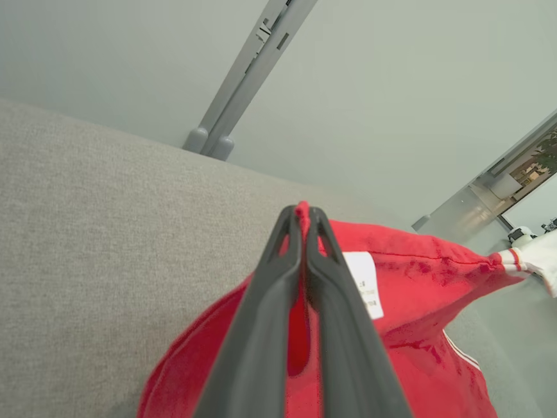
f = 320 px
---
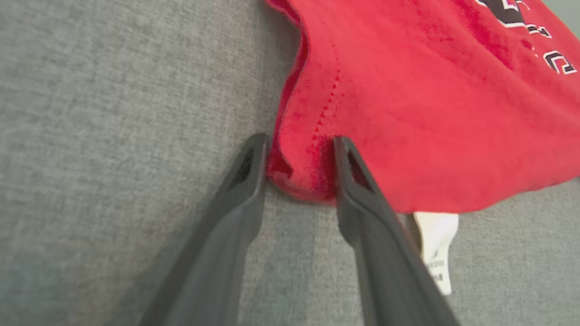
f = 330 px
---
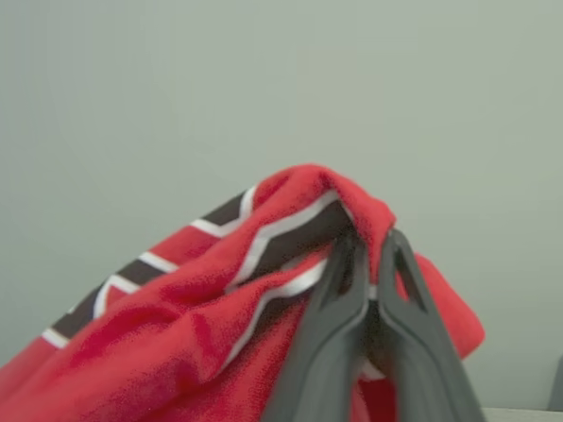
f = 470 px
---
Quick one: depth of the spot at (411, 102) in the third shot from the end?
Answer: About 30.4 inches.
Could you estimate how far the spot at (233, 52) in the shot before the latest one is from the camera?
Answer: About 3.7 inches.
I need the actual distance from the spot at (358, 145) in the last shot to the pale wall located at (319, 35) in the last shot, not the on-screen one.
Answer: About 5.2 inches.
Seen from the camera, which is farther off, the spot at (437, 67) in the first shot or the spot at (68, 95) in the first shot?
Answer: The spot at (437, 67) in the first shot.
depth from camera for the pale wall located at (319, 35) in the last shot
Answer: About 20.6 inches.
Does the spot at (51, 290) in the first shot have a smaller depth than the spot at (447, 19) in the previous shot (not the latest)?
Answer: Nope.
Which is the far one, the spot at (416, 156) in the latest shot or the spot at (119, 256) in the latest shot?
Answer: The spot at (119, 256) in the latest shot.
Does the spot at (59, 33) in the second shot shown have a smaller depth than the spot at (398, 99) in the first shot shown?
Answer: Yep.
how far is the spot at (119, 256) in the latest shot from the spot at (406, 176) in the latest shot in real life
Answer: About 15.4 inches.
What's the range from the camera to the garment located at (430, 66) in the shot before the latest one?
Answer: About 6.0 inches.
